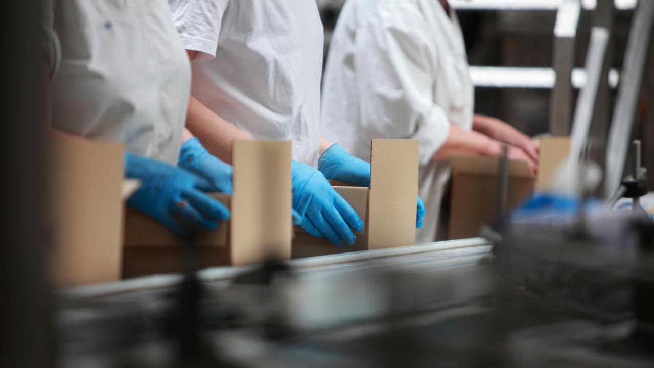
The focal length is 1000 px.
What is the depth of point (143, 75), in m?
1.395
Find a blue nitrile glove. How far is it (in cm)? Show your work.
Location: (352, 172)
Edges: (323, 154), (424, 215)
Span in the image = √((424 - 323)² + (215 - 154)²) = 118 px
Physical span ≈ 21.3 cm
Distance = focal length × physical span / span in the image = 1000 × 21.3 / 118 = 180.5 cm
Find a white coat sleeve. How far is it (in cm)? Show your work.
Location: (399, 79)
Edges: (383, 7), (421, 164)
Span in the image = √((421 - 383)² + (164 - 7)²) = 162 px
Physical span ≈ 39.1 cm
Distance = focal length × physical span / span in the image = 1000 × 39.1 / 162 = 241.4 cm
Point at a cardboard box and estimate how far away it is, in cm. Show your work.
Location: (231, 235)
Edges: (123, 275), (290, 183)
Span in the image = √((290 - 123)² + (275 - 183)²) = 191 px
Physical span ≈ 24.3 cm
Distance = focal length × physical span / span in the image = 1000 × 24.3 / 191 = 127.2 cm
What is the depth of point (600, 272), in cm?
147.3
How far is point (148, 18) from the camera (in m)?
1.427
